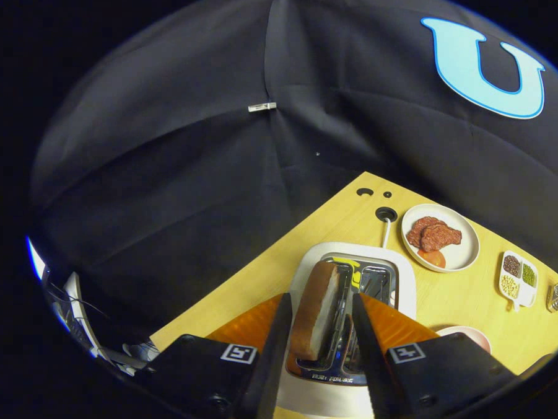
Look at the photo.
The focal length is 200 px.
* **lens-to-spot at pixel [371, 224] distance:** 424 millimeters
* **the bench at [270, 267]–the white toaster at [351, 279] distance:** 232 millimeters
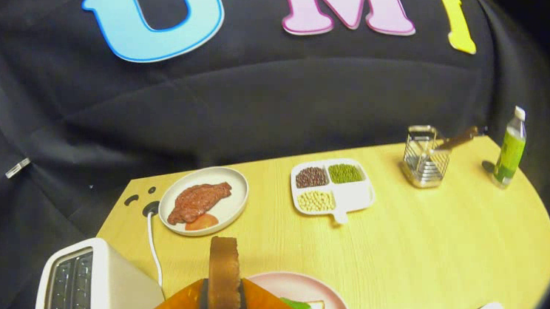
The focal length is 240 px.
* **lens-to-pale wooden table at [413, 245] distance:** 320 millimeters
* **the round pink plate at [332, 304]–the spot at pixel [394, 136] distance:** 526 millimeters
